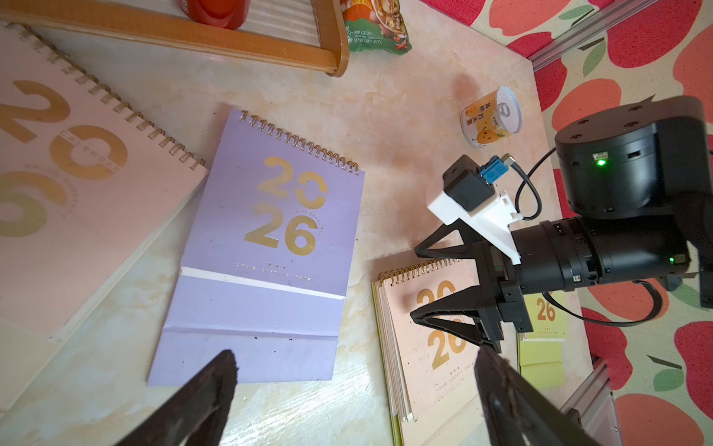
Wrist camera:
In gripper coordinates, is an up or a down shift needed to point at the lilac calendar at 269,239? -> It's down in the gripper's frame.
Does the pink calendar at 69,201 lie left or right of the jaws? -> The answer is left.
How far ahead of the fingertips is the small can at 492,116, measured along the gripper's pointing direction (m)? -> Estimated 0.351 meters.
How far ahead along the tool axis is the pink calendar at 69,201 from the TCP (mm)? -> Still 86 millimeters.
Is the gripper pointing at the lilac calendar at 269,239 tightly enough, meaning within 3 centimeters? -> no
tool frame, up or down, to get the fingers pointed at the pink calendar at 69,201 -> Shift up.
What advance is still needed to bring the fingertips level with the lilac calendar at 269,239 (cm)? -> 13.2 centimeters more.
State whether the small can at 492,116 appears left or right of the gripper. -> It's right for the small can at 492,116.
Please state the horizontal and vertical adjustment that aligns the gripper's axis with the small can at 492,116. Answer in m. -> It's 0.219 meters to the right and 0.045 meters up in the gripper's frame.
